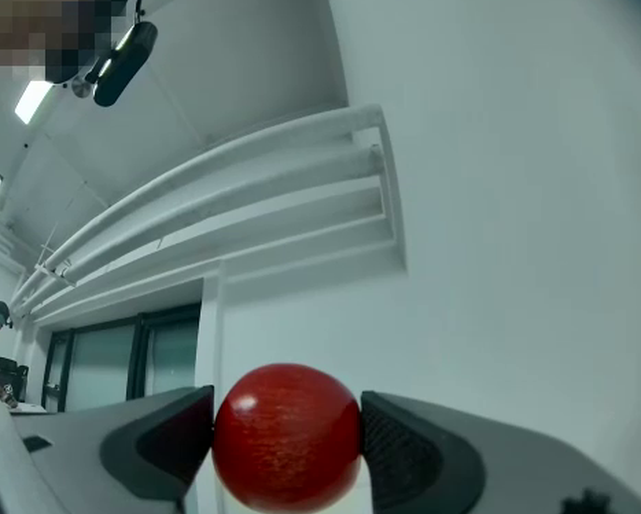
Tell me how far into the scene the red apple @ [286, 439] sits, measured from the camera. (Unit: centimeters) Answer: around 6.1 centimeters
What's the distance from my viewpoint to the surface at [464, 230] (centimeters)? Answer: around 49.0 centimeters
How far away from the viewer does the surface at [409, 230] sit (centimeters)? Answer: around 83.8 centimeters
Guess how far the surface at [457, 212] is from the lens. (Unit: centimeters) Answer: around 50.4 centimeters
